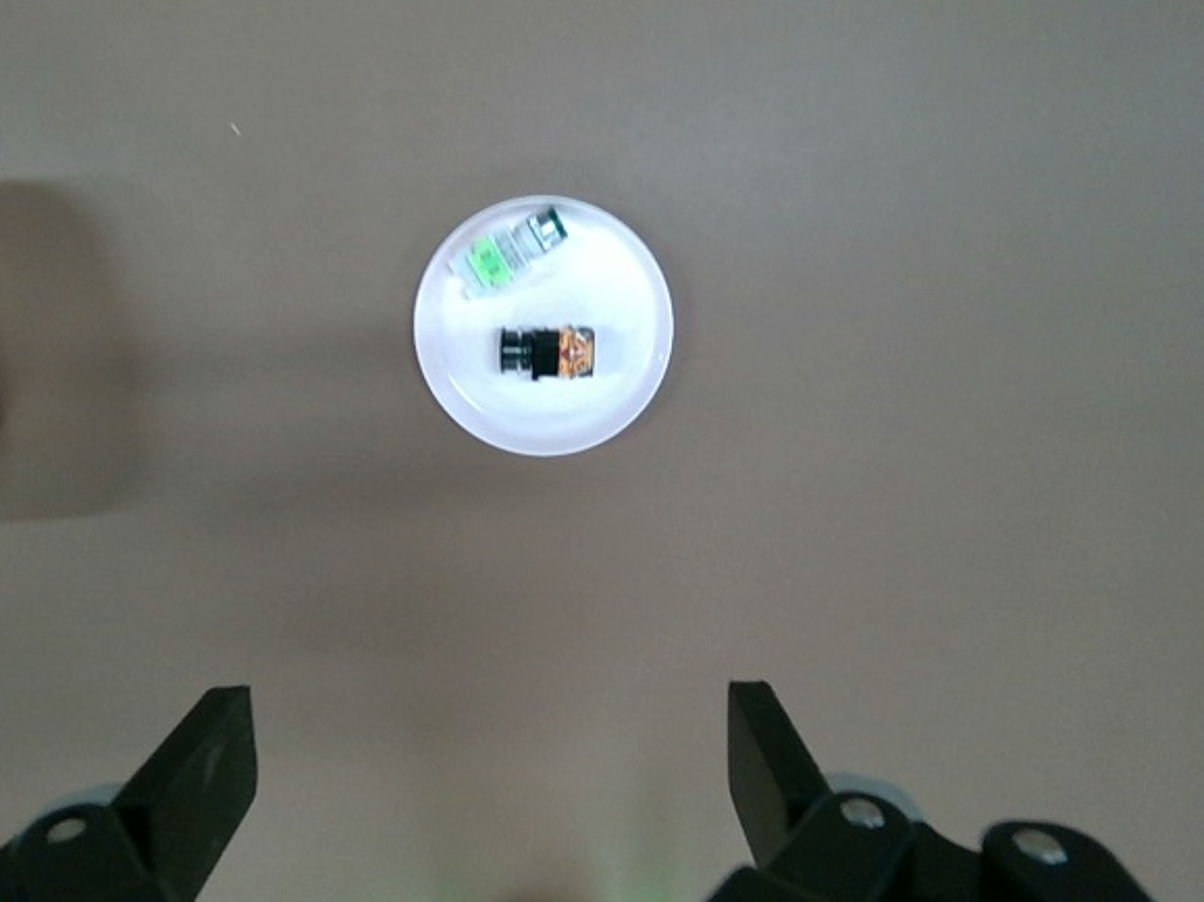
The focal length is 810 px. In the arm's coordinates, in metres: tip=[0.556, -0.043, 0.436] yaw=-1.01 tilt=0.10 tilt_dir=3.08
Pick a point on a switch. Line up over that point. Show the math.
Switch: pixel (547, 348)
Spot straight below the gripper: (557, 373)
Gap right in the image ≈ -0.006 m
Gap up in the image ≈ 0.018 m
Image right, in the arm's axes = (cos(yaw), sin(yaw)) = (cos(-1.01), sin(-1.01)) = (0.532, -0.847)
Image up, in the arm's axes = (-sin(yaw), cos(yaw)) = (0.847, 0.532)
Move = gap right * image right + gap up * image up = -0.006 * (0.532, -0.847) + 0.018 * (0.847, 0.532) = (0.012, 0.015) m
Goal = tip + move = (0.556, -0.043) + (0.012, 0.015) = (0.568, -0.028) m
Distance to move = sqrt(0.012^2 + 0.015^2) = 0.019 m
Lined up already (within 0.02 m)? 0.019 < 0.02, so yes
